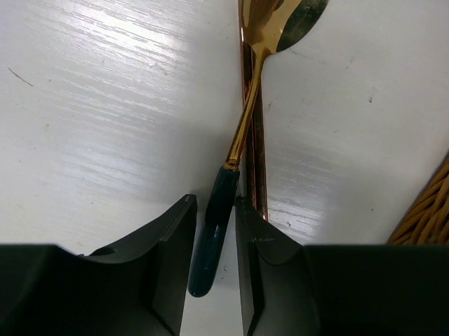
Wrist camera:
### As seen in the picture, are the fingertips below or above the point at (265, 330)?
above

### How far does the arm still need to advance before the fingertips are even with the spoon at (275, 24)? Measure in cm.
about 4.3 centimetres

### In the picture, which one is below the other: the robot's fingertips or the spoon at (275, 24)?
the robot's fingertips

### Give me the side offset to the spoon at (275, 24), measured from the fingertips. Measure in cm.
2.8 centimetres right

